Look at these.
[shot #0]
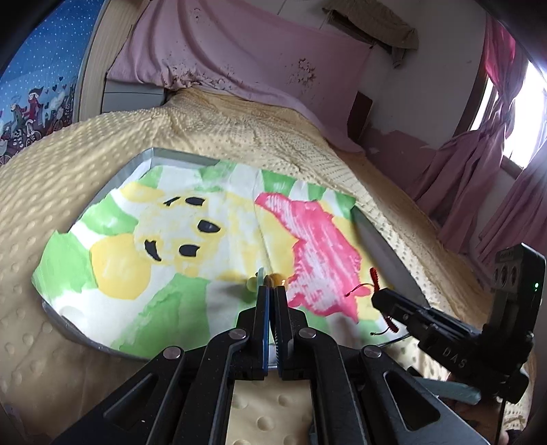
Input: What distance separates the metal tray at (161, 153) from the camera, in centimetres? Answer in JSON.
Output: {"answer_cm": 24.0}
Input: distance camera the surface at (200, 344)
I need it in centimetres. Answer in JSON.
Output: {"answer_cm": 11.5}
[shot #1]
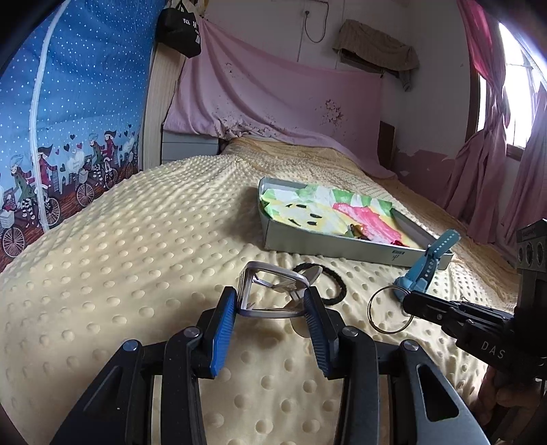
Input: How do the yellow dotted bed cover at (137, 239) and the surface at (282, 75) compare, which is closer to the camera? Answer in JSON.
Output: {"answer": "yellow dotted bed cover at (137, 239)"}
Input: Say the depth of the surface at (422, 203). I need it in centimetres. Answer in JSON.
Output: {"answer_cm": 102.0}
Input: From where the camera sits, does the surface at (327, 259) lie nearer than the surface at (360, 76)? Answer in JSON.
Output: {"answer": true}
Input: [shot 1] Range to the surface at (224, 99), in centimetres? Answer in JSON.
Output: {"answer_cm": 126.8}
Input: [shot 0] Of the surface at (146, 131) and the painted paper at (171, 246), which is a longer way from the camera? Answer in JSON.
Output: {"answer": "surface at (146, 131)"}
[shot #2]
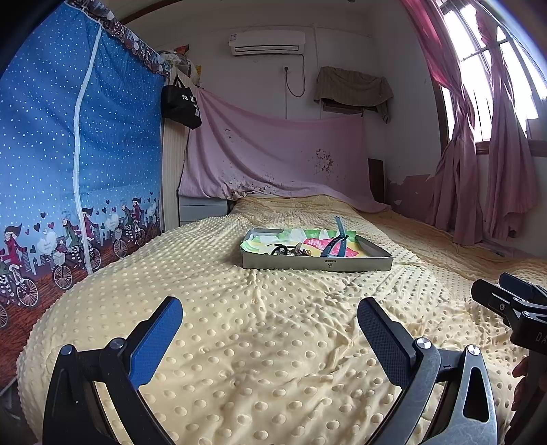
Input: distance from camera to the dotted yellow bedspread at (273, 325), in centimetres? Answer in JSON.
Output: {"answer_cm": 26.4}
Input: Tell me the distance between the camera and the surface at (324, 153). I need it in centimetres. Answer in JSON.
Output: {"answer_cm": 184.2}
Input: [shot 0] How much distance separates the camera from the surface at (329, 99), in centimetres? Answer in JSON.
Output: {"answer_cm": 130.2}
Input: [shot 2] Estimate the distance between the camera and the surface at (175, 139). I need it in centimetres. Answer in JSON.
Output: {"answer_cm": 143.8}
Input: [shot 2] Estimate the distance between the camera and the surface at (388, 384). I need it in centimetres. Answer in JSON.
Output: {"answer_cm": 14.4}
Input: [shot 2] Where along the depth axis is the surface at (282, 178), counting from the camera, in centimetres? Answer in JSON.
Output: {"answer_cm": 173.1}
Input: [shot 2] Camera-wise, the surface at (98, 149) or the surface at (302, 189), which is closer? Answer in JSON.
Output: {"answer": "surface at (98, 149)"}
